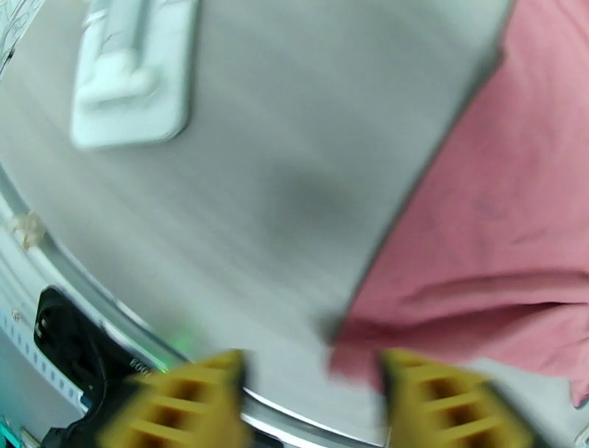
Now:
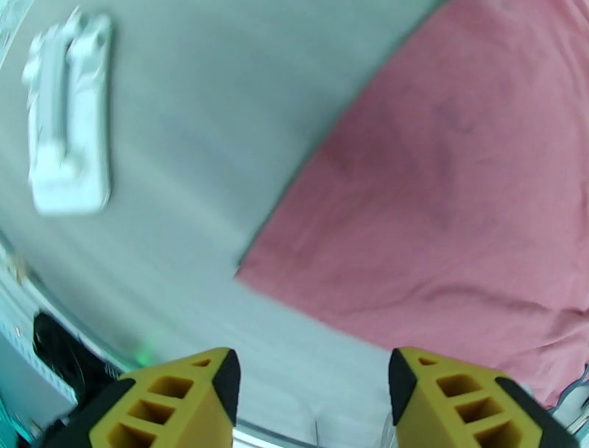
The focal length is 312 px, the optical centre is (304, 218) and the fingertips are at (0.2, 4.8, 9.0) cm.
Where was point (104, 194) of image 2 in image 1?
[178, 119]
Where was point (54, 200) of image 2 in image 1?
[102, 128]
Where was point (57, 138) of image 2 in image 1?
[130, 48]
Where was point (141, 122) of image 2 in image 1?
[235, 48]
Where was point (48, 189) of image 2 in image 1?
[97, 113]
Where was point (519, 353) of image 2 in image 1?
[566, 341]
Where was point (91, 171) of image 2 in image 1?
[167, 91]
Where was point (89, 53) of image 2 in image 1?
out of view
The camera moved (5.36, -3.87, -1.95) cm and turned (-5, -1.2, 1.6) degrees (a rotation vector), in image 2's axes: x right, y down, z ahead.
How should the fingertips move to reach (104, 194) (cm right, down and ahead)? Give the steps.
Match in image 1: (178, 119)
Lens distortion: small
With the camera's turn undone = (178, 119) rotated by (5, 1.2, -1.6) degrees = (179, 93)
Parallax in y = 93 - 194 = -101 px
Pixels from centre = 93 - 218 = -125 px
Depth = (focal length * move down - pixels from centre * move ahead) / parallax = (312 * (-3.87) - (-125) * (-1.95)) / (-101) = (-1207.44 - 243.75) / (-101) = -1451.19 / (-101) = 14.4 cm
Right of the camera: about -11.2 cm
Down from the camera: about -1.4 cm
From the fingertips = (right, down, depth) - fingertips = (-11.2, -1.4, 14.4) - (0.2, 4.8, 9.0) = (-11.4, -6.2, 5.4) cm
Between the fingers? no
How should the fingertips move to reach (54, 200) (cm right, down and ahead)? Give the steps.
Match in image 1: (102, 128)
Lens distortion: too large to triangulate
Depth by eye: about 13.2 cm
Right of the camera: about -14.6 cm
Down from the camera: about -1.0 cm
From the fingertips = (right, down, depth) - fingertips = (-14.6, -1.0, 13.2) - (0.2, 4.8, 9.0) = (-14.8, -5.8, 4.2) cm
Between the fingers? no
